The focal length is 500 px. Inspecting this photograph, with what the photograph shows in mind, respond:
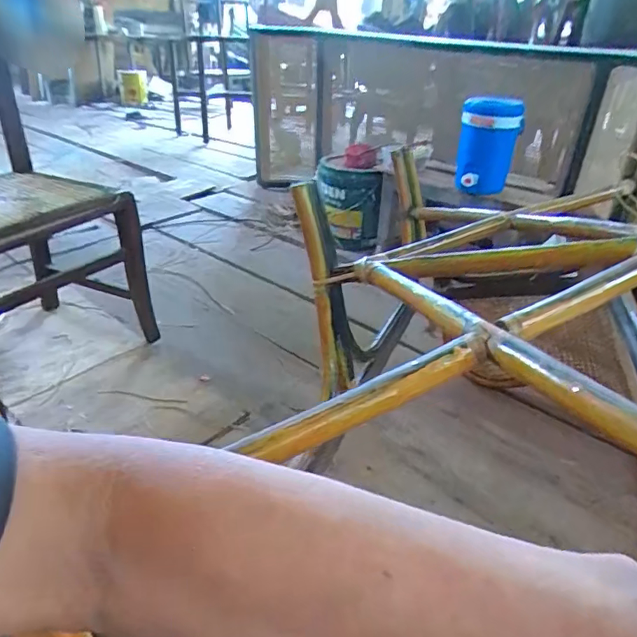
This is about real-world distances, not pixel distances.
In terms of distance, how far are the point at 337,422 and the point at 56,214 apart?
1080 millimetres

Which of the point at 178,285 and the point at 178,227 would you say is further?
the point at 178,227

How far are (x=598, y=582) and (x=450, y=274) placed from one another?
20.38 inches

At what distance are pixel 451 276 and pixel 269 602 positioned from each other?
0.56 m

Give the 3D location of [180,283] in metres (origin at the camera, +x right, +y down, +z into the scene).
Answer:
(-0.515, -0.132, 1.874)

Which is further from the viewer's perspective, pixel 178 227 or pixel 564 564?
pixel 178 227

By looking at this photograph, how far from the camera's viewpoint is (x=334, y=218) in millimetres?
2023

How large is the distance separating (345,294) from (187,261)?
811mm

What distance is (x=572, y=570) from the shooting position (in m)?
0.20

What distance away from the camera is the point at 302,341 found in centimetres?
189.2

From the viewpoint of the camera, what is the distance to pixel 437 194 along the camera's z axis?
1802 mm

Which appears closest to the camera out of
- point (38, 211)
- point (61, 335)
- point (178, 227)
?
point (38, 211)

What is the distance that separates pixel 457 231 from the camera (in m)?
0.84

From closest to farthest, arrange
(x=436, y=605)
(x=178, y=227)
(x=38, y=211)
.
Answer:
1. (x=436, y=605)
2. (x=38, y=211)
3. (x=178, y=227)

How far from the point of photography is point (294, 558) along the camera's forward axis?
0.19 meters

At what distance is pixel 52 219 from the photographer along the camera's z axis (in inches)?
46.04

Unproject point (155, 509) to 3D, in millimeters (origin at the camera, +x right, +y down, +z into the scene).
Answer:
(-63, 74, 194)

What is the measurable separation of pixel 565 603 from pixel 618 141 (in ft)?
6.38

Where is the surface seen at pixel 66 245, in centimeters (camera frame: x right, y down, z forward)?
(-108.5, -31.5, 216.7)

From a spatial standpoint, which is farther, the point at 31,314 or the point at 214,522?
the point at 31,314

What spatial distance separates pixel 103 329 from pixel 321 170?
112.0 cm

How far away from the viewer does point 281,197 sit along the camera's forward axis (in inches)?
97.84

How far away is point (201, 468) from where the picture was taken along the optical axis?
8.00 inches
